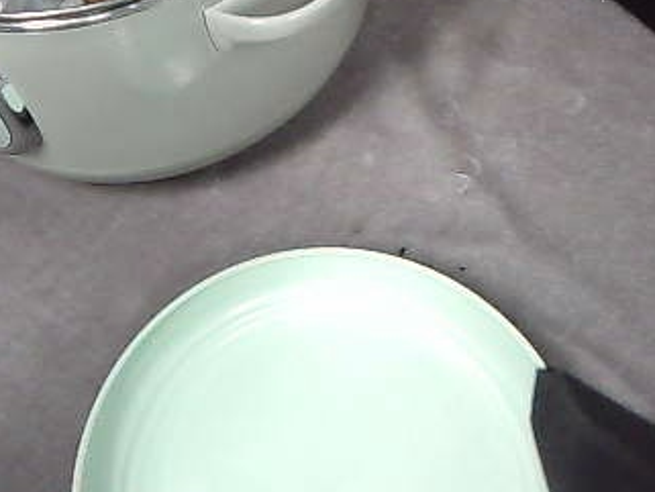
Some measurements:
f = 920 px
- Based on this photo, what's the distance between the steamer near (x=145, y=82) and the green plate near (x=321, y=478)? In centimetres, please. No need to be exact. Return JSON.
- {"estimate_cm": 18}
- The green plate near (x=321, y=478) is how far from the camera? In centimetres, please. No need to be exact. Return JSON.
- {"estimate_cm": 39}
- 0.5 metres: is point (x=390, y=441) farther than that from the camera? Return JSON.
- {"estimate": false}
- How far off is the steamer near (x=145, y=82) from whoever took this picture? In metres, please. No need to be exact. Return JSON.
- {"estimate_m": 0.38}
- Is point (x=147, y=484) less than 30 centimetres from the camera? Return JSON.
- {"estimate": false}
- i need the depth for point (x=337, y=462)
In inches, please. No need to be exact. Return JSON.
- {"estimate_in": 15}
